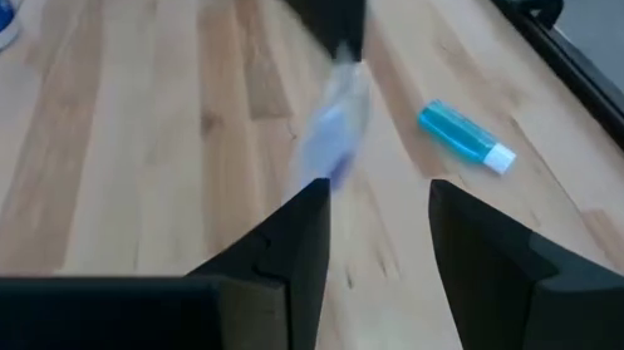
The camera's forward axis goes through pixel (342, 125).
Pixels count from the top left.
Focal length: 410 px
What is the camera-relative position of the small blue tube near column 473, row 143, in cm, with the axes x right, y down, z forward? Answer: 11.8, 1.5, 36.3
